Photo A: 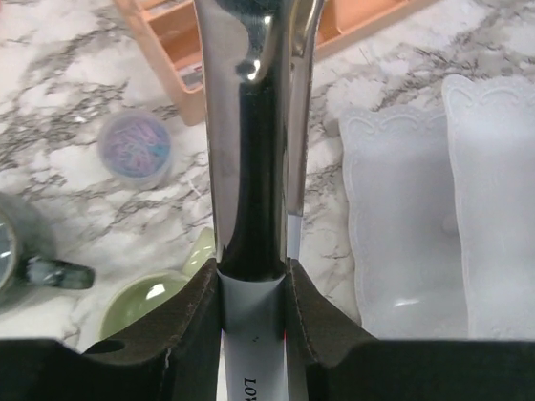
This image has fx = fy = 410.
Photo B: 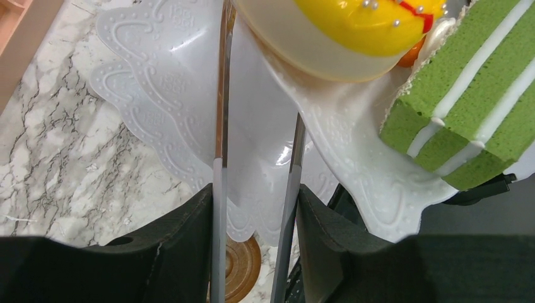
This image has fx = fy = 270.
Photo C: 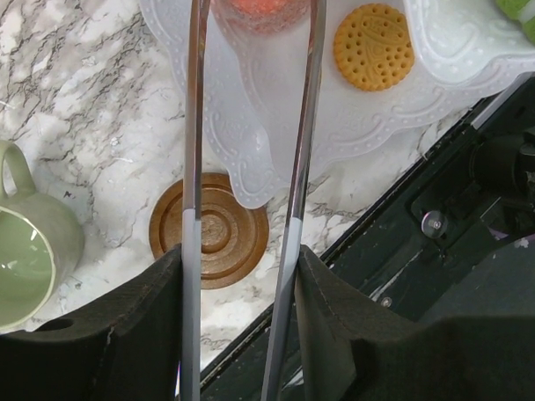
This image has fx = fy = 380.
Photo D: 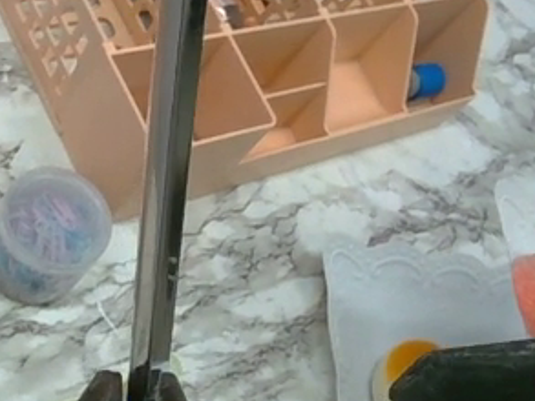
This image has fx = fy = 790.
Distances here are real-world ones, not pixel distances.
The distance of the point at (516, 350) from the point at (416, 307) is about 43.1 centimetres.
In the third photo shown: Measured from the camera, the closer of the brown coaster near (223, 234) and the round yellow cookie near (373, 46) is the round yellow cookie.
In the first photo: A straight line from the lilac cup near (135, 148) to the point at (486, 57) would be 39.6 centimetres long.
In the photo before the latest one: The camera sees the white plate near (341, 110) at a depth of 22.3 centimetres.
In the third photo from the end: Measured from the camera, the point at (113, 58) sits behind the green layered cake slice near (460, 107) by 22.1 centimetres.
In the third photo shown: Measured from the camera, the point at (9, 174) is 30.0 centimetres away.
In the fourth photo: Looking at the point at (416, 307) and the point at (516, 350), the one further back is the point at (416, 307).
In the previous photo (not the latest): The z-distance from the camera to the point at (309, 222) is 37.9 centimetres.
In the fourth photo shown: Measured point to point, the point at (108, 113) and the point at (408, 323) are 25.7 centimetres apart.
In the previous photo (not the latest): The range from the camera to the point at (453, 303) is 42.7 centimetres.
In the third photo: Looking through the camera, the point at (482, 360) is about 3.3 centimetres away.
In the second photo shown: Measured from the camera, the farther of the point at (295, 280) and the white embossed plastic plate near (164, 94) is the point at (295, 280).
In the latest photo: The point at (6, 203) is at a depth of 39.7 centimetres.
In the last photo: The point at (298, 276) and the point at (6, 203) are 21.1 centimetres apart.
